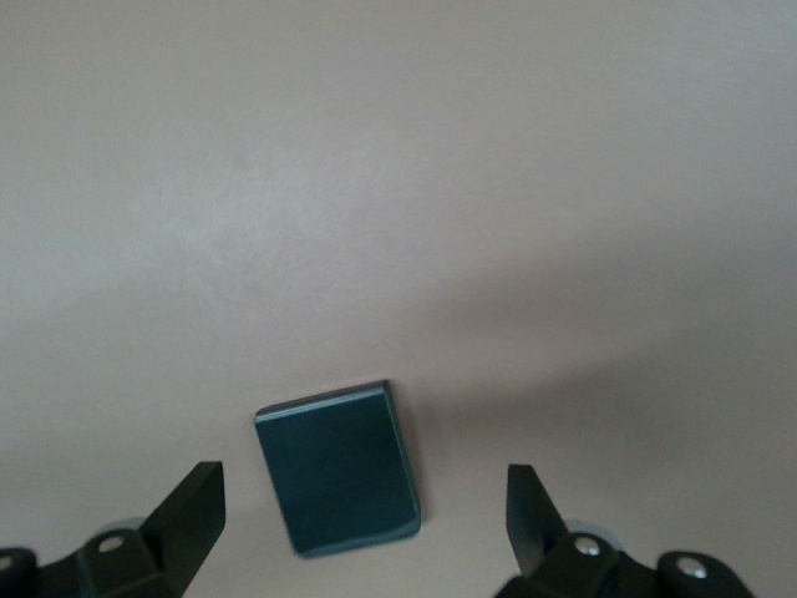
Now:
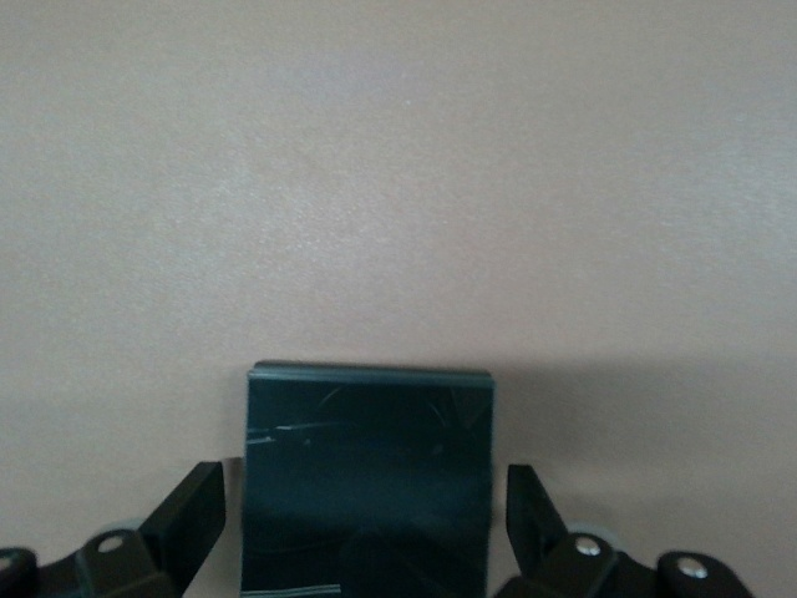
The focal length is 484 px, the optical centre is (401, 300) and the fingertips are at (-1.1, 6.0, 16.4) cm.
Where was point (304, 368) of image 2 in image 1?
[300, 404]
